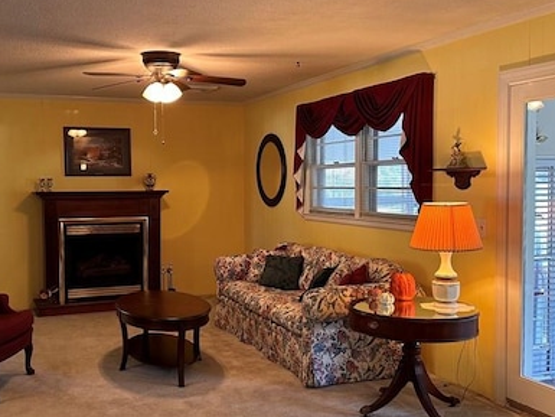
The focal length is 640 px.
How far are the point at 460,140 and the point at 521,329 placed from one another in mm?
1281

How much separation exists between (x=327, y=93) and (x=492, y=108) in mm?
2035

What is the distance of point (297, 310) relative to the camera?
457 cm

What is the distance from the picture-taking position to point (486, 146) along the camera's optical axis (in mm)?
4147

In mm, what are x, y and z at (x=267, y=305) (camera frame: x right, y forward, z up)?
(-82, 4979, -759)

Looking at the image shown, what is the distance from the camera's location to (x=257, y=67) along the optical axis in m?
5.39

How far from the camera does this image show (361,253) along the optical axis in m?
5.44

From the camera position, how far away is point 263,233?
7335 millimetres

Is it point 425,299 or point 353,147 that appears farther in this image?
point 353,147

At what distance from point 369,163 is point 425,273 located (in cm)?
123

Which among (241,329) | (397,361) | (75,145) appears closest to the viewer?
(397,361)

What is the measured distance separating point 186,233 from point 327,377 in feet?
12.0

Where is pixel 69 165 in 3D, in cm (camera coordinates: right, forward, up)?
(-232, 698, 48)

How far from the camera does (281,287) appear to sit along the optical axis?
5620 mm

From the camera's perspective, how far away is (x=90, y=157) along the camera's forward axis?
707 centimetres

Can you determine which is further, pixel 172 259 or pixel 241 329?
pixel 172 259

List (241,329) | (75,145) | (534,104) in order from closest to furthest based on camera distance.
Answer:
(534,104), (241,329), (75,145)

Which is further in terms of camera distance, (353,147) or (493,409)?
(353,147)

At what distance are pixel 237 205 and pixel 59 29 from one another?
13.5 ft

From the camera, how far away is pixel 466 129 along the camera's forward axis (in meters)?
4.32

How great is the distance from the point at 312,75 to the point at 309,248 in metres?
1.58

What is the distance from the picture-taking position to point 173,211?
7.49 meters

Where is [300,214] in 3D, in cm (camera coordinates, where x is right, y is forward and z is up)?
(22, 640, -6)
